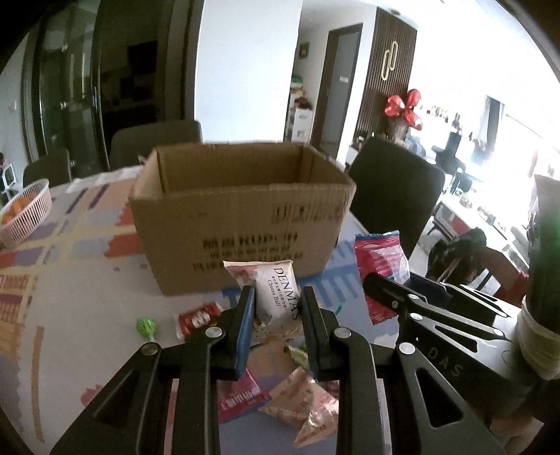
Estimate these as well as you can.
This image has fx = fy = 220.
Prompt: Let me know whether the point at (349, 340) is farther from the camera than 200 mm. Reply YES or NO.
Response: NO

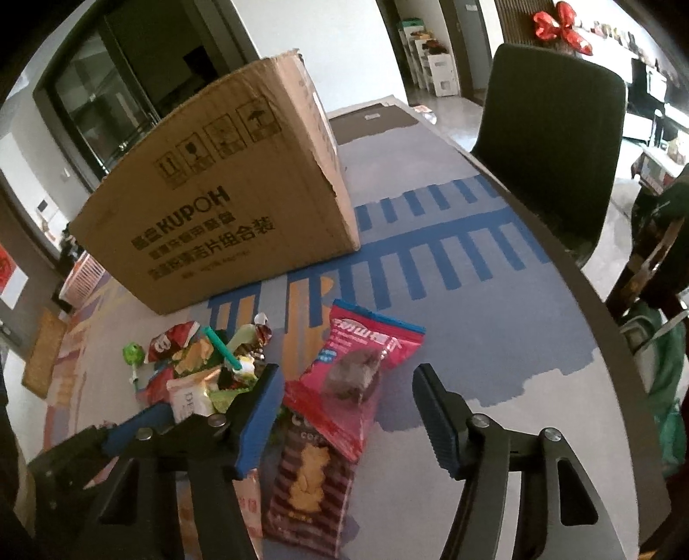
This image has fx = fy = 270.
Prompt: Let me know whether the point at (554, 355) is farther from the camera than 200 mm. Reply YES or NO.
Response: NO

